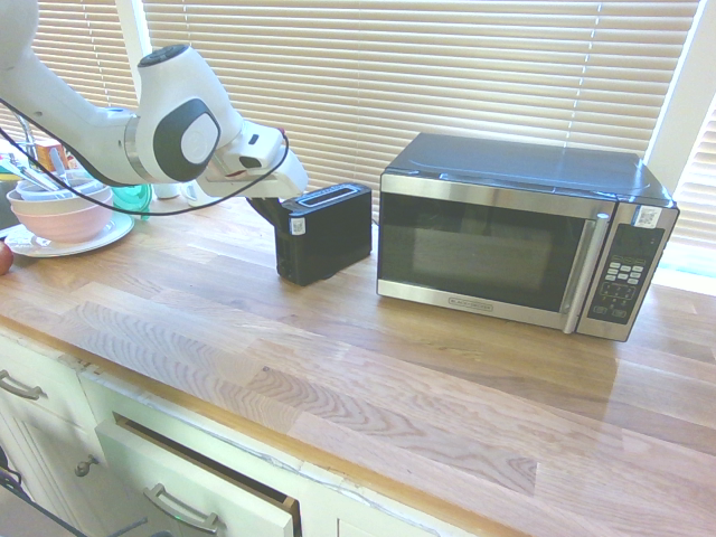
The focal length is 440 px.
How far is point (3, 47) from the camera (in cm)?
37.7
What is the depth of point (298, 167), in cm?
67.5
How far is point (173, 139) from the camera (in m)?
0.521
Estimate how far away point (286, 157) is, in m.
0.659
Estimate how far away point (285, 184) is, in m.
0.682
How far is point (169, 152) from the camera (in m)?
0.524
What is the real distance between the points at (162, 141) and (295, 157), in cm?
20.6
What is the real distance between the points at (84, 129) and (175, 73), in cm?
13.4
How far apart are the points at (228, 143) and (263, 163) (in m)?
0.055
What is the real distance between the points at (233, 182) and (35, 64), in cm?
29.6
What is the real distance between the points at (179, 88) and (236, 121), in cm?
9.8
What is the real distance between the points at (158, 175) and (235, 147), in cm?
12.7
